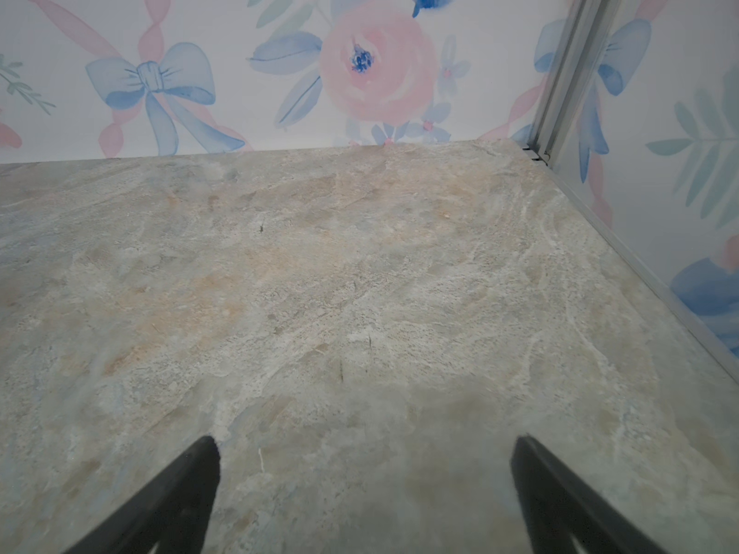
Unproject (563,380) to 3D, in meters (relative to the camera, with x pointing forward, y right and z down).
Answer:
(0.182, 0.116, 0.057)

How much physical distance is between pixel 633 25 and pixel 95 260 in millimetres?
536

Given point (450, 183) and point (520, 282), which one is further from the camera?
point (450, 183)

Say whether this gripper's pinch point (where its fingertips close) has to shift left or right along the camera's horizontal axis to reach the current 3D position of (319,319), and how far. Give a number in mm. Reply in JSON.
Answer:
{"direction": "left", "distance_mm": 39}

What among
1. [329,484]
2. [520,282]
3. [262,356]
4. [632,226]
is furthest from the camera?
[632,226]

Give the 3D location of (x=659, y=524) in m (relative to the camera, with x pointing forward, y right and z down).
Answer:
(0.135, 0.131, 0.104)

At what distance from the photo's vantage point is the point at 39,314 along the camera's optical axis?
23.9 centimetres

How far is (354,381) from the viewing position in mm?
189

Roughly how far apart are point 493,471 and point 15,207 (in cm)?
51.0

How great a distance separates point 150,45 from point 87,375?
0.344 m

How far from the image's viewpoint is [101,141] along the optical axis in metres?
0.407

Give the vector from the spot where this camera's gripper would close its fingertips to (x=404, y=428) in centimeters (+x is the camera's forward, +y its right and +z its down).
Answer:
(7.4, 1.6, 2.6)

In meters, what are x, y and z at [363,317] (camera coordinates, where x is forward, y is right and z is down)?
(0.220, -0.004, 0.027)

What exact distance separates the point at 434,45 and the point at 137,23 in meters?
0.327

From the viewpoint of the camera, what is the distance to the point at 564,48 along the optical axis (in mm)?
350

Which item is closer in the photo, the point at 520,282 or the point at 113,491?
the point at 113,491

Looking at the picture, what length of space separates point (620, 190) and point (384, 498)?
13.95 inches

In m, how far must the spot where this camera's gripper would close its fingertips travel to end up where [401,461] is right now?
0.074

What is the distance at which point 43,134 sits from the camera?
1.308 feet

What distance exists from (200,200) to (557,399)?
362 millimetres

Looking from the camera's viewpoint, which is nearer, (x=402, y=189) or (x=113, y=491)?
(x=113, y=491)

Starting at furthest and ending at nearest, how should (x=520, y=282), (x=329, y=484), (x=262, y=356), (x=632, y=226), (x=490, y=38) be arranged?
(x=490, y=38) > (x=632, y=226) > (x=520, y=282) > (x=262, y=356) > (x=329, y=484)

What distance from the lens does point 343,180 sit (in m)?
0.356

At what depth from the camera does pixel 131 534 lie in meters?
0.064

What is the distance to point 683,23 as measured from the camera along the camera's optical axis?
24.8cm

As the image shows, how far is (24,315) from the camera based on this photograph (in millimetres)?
239

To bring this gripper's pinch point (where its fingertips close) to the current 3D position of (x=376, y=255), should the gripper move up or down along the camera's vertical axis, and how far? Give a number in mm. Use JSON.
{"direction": "up", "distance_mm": 67}
